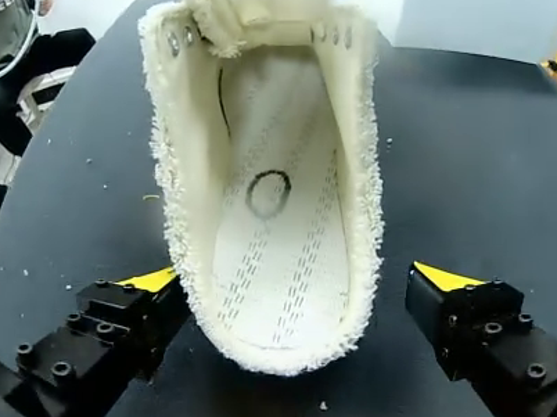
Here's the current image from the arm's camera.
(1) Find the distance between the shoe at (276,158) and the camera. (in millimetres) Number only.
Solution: 168
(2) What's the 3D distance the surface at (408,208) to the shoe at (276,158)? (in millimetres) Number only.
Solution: 83
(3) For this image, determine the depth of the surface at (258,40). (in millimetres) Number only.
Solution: 170
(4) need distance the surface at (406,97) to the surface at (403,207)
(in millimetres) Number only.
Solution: 114
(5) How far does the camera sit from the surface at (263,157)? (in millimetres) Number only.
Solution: 169
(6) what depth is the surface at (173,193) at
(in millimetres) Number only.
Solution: 95
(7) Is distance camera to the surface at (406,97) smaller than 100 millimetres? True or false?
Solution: false
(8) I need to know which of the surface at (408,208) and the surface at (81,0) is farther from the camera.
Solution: surface at (81,0)
